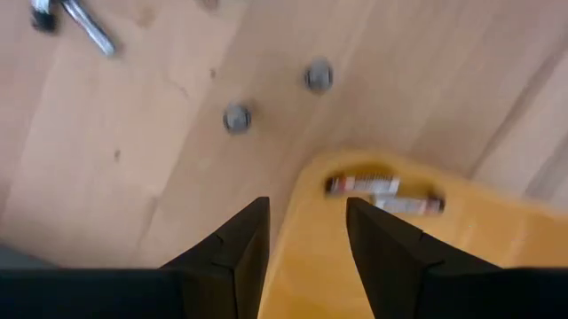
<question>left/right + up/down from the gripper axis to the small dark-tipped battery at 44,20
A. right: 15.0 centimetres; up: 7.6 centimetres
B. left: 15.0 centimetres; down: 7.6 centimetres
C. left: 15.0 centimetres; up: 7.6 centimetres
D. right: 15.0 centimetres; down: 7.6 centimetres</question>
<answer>C. left: 15.0 centimetres; up: 7.6 centimetres</answer>
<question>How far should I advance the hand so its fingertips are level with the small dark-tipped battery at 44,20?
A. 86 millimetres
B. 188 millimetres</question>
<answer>A. 86 millimetres</answer>
